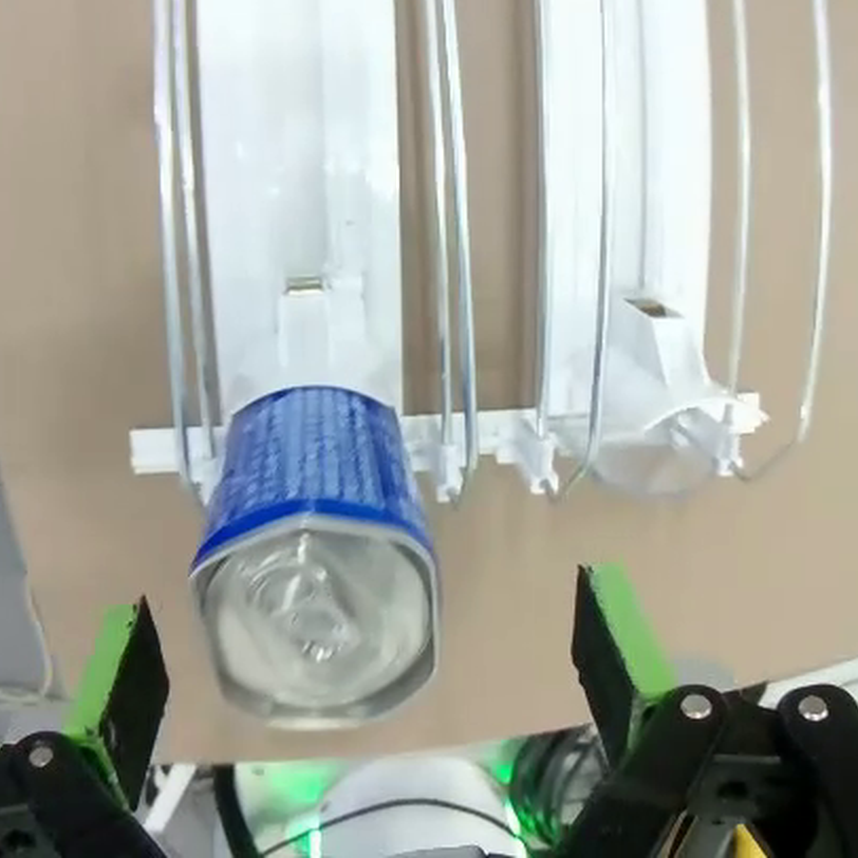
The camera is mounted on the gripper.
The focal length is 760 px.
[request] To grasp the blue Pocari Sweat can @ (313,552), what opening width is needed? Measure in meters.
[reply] The blue Pocari Sweat can @ (313,552): about 0.046 m.
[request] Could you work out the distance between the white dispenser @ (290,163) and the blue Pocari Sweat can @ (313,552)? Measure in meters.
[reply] About 0.151 m, straight-line.
